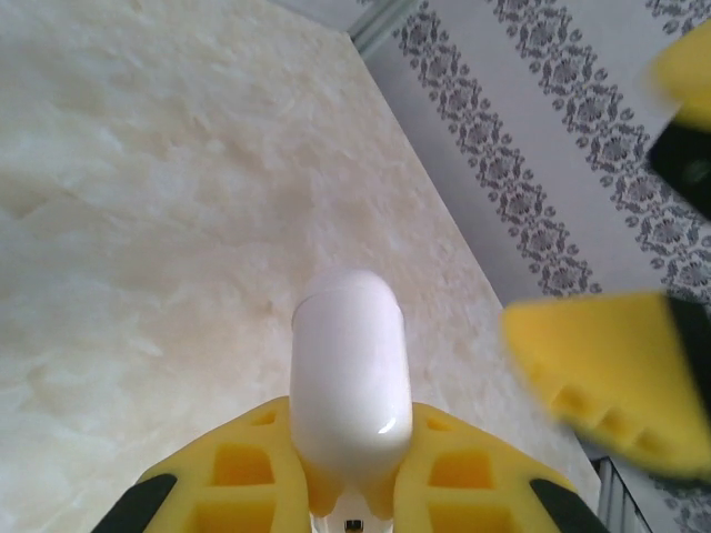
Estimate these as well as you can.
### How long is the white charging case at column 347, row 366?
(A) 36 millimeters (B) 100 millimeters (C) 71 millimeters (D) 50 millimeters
(A) 36 millimeters

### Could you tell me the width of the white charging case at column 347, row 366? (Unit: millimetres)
20 millimeters

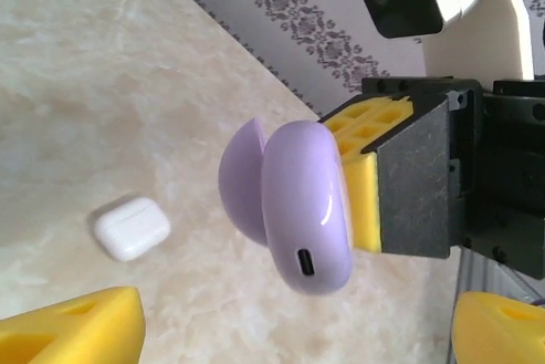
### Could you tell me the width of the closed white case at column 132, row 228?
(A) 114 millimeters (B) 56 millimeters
(B) 56 millimeters

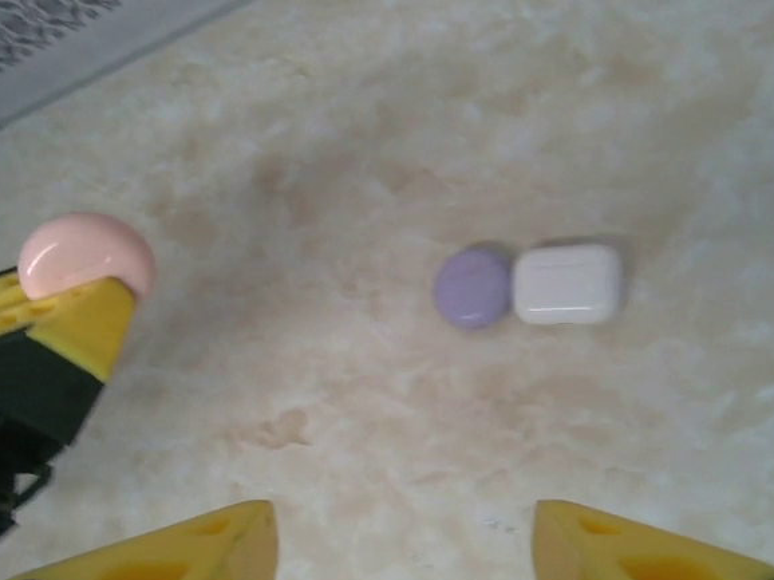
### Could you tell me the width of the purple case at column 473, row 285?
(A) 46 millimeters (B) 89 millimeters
(A) 46 millimeters

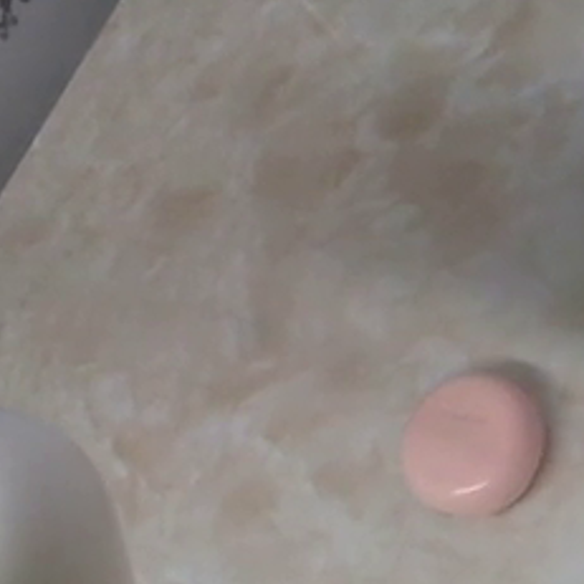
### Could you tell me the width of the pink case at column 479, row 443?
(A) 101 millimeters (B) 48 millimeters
(B) 48 millimeters

